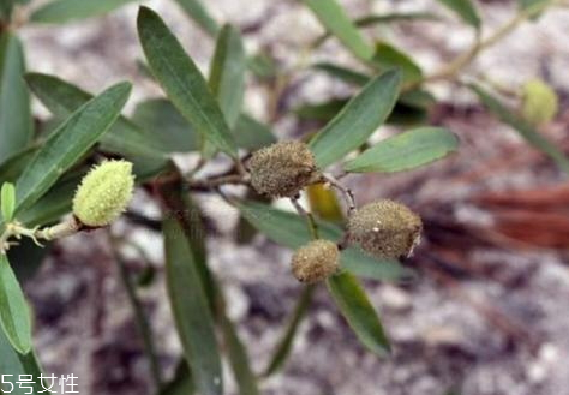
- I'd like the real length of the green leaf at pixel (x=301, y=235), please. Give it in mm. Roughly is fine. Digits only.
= 32
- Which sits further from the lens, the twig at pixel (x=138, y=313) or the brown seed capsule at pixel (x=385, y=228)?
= twig
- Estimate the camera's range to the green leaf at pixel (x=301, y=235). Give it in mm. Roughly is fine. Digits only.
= 295
